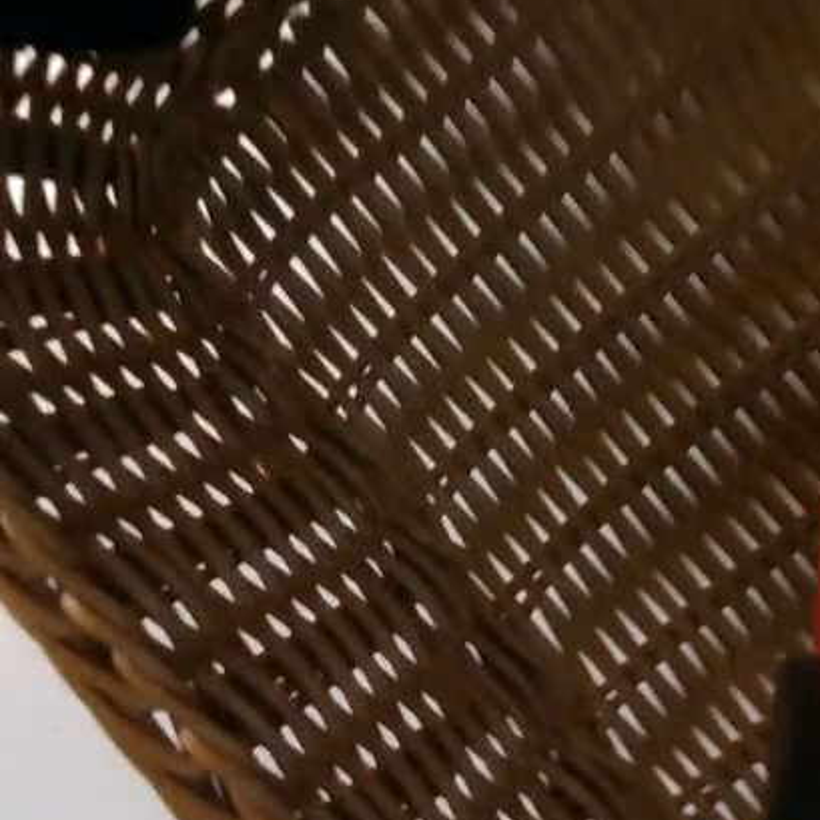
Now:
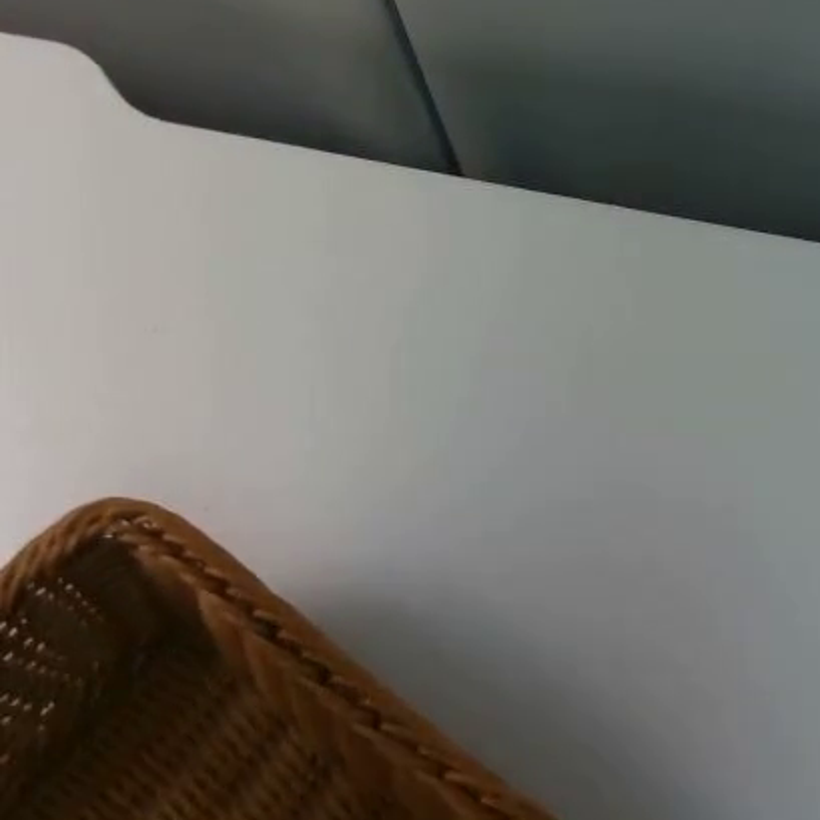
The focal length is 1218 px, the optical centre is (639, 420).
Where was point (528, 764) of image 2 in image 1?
out of view
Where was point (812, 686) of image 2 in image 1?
out of view
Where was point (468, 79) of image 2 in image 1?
out of view
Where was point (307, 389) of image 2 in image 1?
out of view
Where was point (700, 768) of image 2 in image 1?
out of view
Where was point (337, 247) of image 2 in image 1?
out of view
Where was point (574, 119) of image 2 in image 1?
out of view
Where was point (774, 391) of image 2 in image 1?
out of view
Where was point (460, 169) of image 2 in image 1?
out of view
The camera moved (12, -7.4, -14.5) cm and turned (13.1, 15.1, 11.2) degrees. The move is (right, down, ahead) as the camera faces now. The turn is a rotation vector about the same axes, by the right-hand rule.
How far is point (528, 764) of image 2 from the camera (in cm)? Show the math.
Same point in image 1: out of view, so can't triangulate
Depth ≈ 45.0 cm
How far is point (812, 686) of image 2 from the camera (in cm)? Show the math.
Same point in image 1: out of view, so can't triangulate
Depth ≈ 45.4 cm
